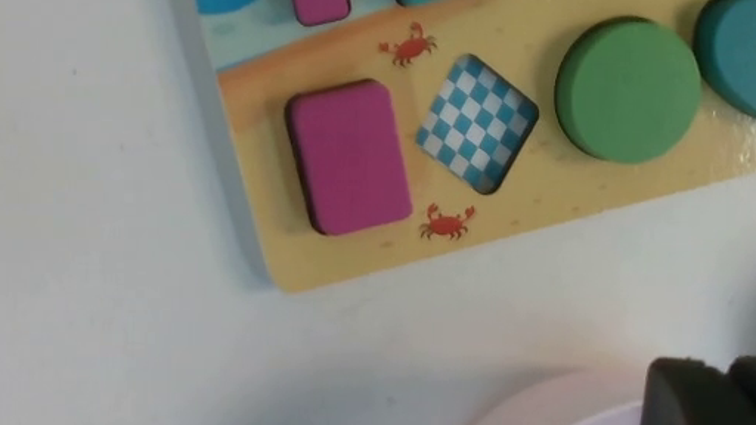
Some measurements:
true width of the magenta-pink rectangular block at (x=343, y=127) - 2.4 cm
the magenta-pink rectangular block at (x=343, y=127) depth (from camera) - 20.7 cm
